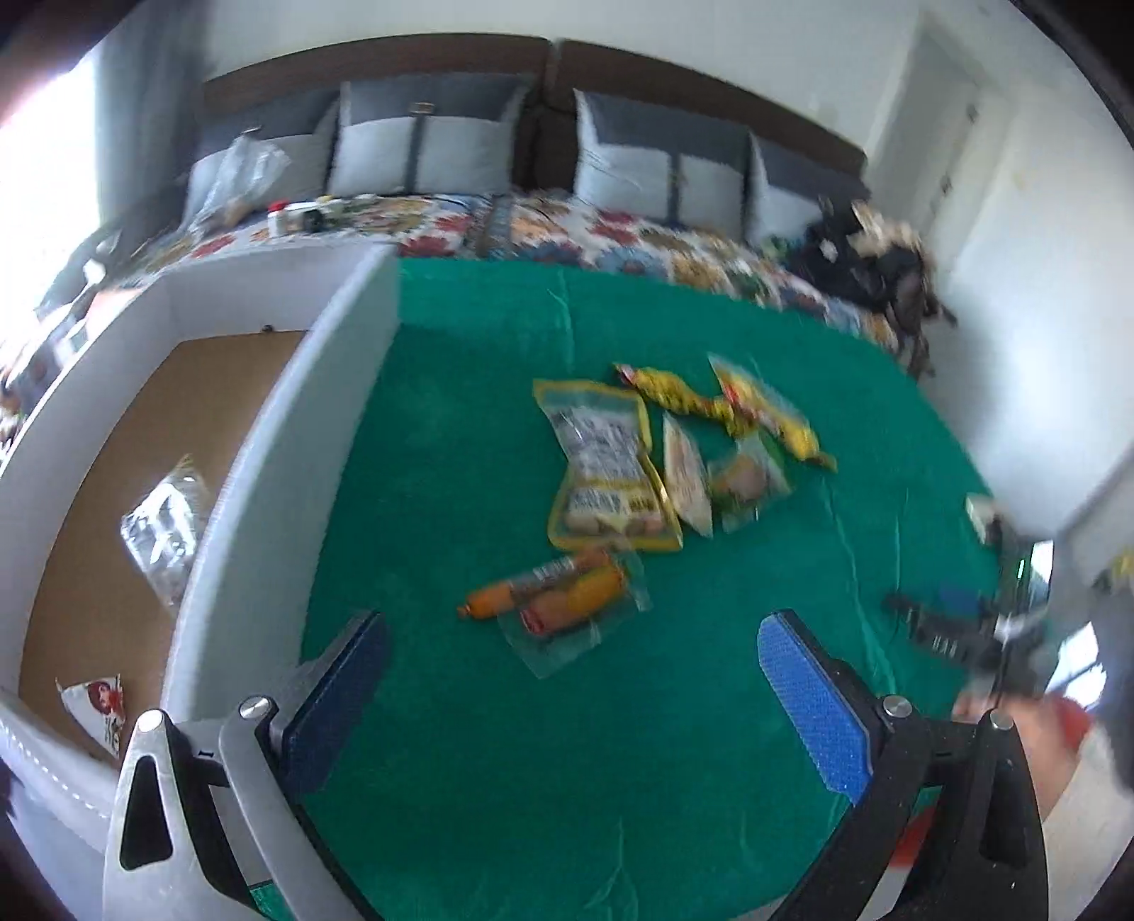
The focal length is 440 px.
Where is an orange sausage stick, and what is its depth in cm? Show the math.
Location: (497, 599)
Edges: (458, 614), (610, 555)
Size in the image = √((610 − 458)² + (614 − 555)²) = 163 px
Physical size ≈ 9.6 cm
Distance = focal length × physical size ÷ size in the image = 440 × 9.6 ÷ 163 = 25.9 cm
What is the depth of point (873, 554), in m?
0.328
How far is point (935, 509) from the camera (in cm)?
39.4
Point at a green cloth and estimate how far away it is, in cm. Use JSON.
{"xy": [647, 781], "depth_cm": 19.5}
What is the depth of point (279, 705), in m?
0.063
